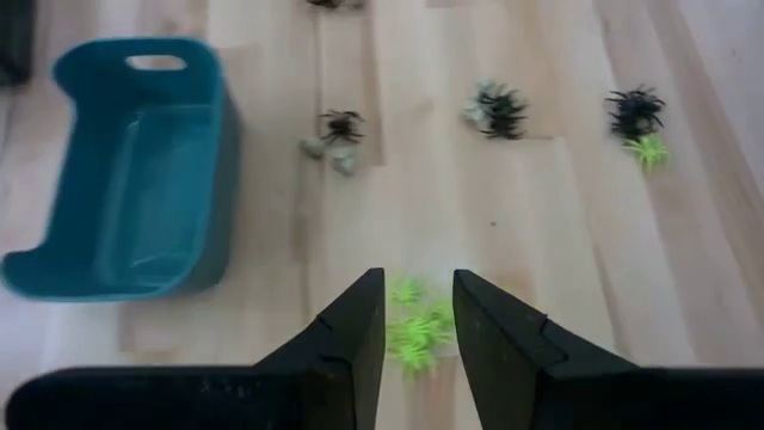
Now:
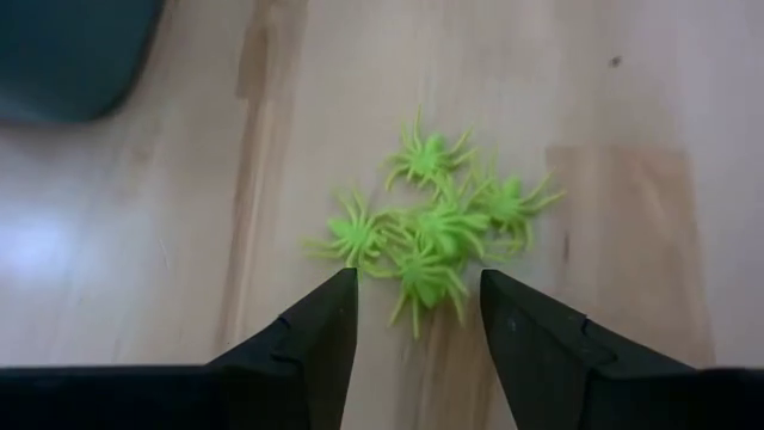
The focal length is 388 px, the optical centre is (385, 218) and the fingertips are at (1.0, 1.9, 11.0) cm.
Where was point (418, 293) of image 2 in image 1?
[412, 363]
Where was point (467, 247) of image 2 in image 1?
[432, 339]
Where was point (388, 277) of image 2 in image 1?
[396, 358]
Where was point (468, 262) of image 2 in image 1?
[434, 346]
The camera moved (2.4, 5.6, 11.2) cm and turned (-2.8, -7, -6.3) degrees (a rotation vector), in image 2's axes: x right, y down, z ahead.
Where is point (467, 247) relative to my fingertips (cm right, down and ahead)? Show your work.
Same point in image 1: (432, 339)
Lens distortion: small
Corrected for the turn = (432, 339) rotated by (2.8, 7, 6.3) degrees = (467, 328)
Shift in y = 328 - 247 = 81 px
Pixels from centre = 328 - 218 = 110 px
Depth = (focal length · move down - pixels from centre · move ahead) / shift = (388 · 5.6 - 110 · 11.2) / 81 = (2172.8 - 1232) / 81 = 940.8 / 81 = 11.6 cm
Right of the camera = (x - centre x) · depth / focal length = (467 - 385) · 11.6 / 388 = 2.5 cm
Down from the camera = (y - centre y) · depth / focal length = (247 - 218) · 11.6 / 388 = 0.9 cm
From the fingertips = (right, down, depth) - fingertips = (2.5, 0.9, 11.6) - (1.0, 1.9, 11.0) = (1.5, -1.0, 0.6) cm
If I closed now, would that point be between the fingertips? maybe
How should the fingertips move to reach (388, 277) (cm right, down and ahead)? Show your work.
Same point in image 1: (396, 358)
Lens distortion: small
Corrected for the turn = (396, 358) rotated by (2.8, 7, 6.3) degrees = (429, 341)
Shift in y = 341 - 277 = 64 px
Pixels from centre = 341 - 218 = 123 px
Depth = (focal length · move down - pixels from centre · move ahead) / shift = (388 · 5.6 - 123 · 11.2) / 64 = (2172.8 - 1377.6) / 64 = 795.2 / 64 = 12.4 cm
Right of the camera = (x - centre x) · depth / focal length = (388 - 385) · 12.4 / 388 = 0.1 cm
Down from the camera = (y - centre y) · depth / focal length = (277 - 218) · 12.4 / 388 = 1.9 cm
From the fingertips = (right, down, depth) - fingertips = (0.1, 1.9, 12.4) - (1.0, 1.9, 11.0) = (-0.9, 0.0, 1.4) cm
If I closed now, would that point be between the fingertips? maybe
